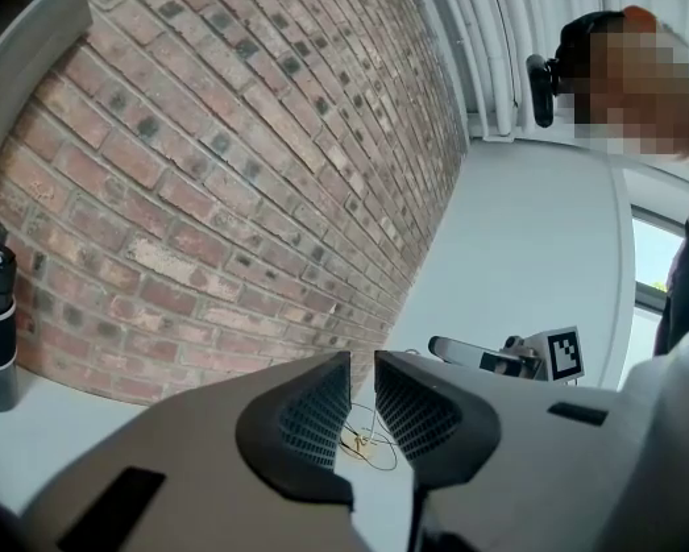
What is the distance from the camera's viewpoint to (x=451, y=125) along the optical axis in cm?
88.1

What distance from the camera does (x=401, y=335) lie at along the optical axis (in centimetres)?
103.7

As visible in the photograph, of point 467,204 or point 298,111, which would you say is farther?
point 467,204

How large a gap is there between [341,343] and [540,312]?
978mm

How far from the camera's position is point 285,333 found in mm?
554

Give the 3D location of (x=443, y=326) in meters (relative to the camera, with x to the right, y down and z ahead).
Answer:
(0.506, 0.268, 0.950)

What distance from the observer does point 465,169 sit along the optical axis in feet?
3.80

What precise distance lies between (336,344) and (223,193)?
24.40 inches

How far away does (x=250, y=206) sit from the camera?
37.5 cm

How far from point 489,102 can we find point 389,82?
0.95m

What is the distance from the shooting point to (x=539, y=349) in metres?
0.17

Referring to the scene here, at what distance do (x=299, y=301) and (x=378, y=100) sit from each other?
0.66m

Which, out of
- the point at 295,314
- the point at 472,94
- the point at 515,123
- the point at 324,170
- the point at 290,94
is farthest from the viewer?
the point at 472,94

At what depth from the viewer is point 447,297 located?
983mm

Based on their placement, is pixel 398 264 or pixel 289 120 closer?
pixel 289 120

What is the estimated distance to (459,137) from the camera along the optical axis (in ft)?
3.28

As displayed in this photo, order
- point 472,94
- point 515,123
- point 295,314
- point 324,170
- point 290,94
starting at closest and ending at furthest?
point 290,94 < point 324,170 < point 295,314 < point 515,123 < point 472,94

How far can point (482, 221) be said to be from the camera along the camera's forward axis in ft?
3.29

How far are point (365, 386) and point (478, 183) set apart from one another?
1462 millimetres

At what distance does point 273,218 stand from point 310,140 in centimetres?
20.3

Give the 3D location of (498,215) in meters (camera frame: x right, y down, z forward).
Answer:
(0.927, -0.355, 0.965)

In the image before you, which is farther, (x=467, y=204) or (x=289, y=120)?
(x=467, y=204)

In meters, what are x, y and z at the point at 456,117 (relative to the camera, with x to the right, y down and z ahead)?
(0.684, -0.981, 0.903)
